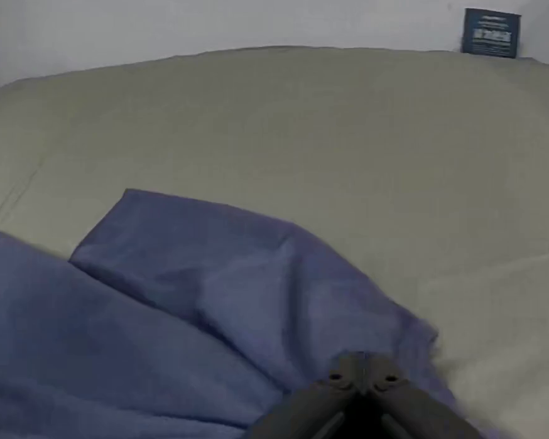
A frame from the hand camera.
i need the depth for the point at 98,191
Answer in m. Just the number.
0.427

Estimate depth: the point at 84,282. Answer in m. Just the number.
0.281

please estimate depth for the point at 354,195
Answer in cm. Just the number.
36.3

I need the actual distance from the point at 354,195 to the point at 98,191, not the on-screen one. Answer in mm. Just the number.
316

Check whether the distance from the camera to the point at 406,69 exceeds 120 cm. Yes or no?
no

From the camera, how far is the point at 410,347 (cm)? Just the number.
21.4

